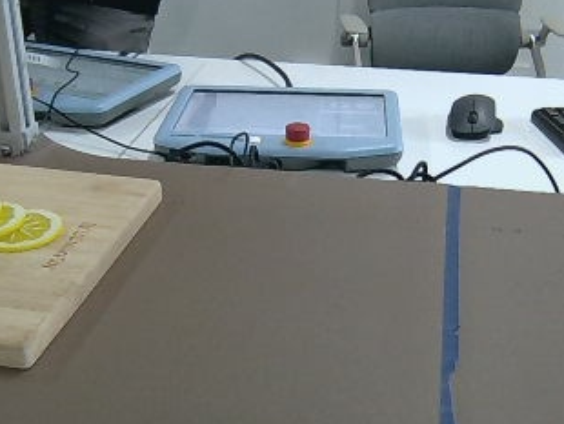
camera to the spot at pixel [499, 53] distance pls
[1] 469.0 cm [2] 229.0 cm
2
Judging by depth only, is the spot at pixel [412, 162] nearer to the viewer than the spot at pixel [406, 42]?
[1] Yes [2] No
1
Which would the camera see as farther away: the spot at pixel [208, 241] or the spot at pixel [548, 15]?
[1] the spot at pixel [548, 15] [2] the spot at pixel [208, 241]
1
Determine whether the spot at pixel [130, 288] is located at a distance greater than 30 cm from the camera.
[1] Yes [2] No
1
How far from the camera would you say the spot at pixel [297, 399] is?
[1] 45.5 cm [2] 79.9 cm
1
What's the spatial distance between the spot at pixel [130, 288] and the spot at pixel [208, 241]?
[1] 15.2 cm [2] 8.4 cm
2
